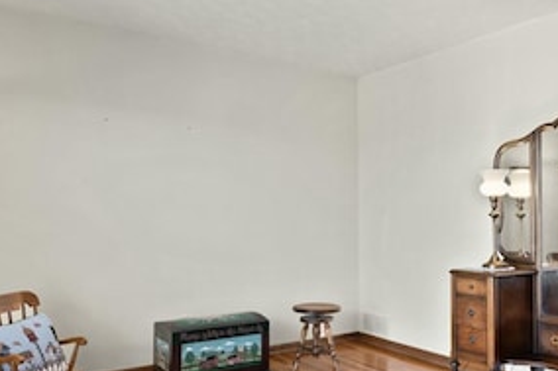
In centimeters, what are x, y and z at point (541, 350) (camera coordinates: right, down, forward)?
(181, 114, 366)

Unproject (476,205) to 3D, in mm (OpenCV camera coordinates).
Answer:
(1597, 154, 4462)

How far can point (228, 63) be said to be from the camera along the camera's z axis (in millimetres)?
5417

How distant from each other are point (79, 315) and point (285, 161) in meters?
2.15

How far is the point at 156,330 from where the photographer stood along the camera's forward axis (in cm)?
461

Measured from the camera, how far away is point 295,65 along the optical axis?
567 cm

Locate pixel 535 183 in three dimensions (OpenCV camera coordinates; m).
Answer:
(1.82, -0.02, 3.84)

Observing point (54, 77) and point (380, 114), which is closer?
point (54, 77)

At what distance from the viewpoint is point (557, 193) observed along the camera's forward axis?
3.68 meters

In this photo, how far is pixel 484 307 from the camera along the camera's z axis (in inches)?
144

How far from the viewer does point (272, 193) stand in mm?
5537

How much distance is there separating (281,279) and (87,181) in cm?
184

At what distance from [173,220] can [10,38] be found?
1.70 meters

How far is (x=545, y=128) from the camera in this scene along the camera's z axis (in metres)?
3.79

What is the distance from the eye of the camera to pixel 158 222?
5045mm

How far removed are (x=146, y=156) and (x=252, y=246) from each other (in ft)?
3.88

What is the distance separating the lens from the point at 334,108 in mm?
5913

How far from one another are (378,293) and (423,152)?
1.50m

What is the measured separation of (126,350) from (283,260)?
1.53 m

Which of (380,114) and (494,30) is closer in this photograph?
(494,30)

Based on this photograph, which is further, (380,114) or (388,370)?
(380,114)
